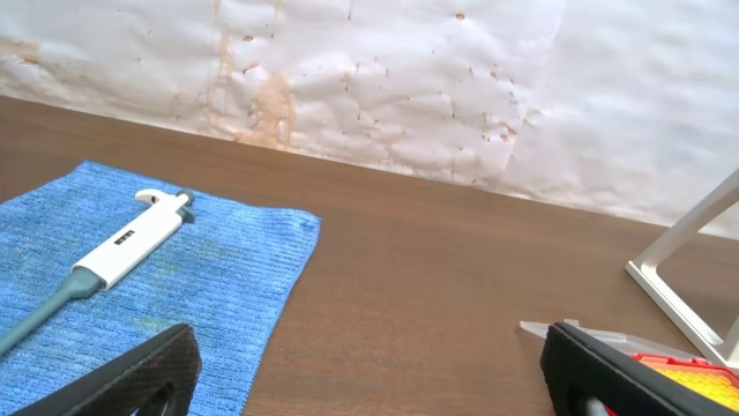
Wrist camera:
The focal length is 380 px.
**Question:** Quick one: fingertip distance to the cloth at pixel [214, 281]?
**Answer:** 27.0 cm

